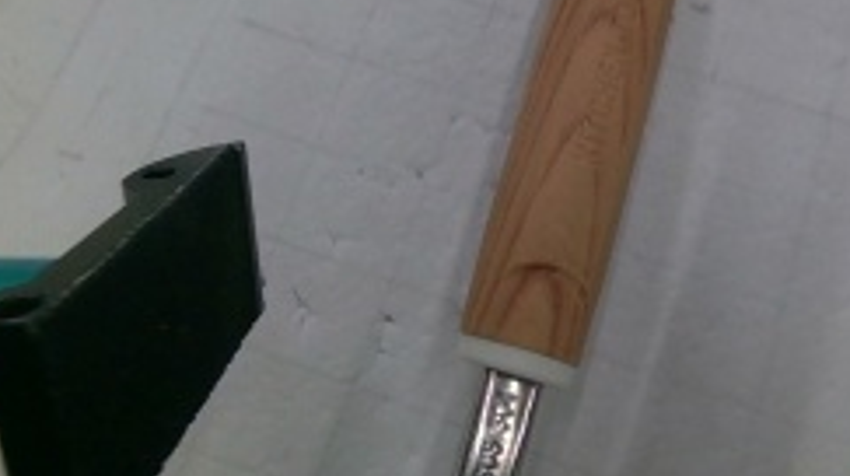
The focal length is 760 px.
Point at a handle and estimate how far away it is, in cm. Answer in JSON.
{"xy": [592, 103], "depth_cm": 13.2}
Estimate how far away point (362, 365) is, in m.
0.139
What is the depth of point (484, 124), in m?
0.152
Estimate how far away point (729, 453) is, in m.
0.136
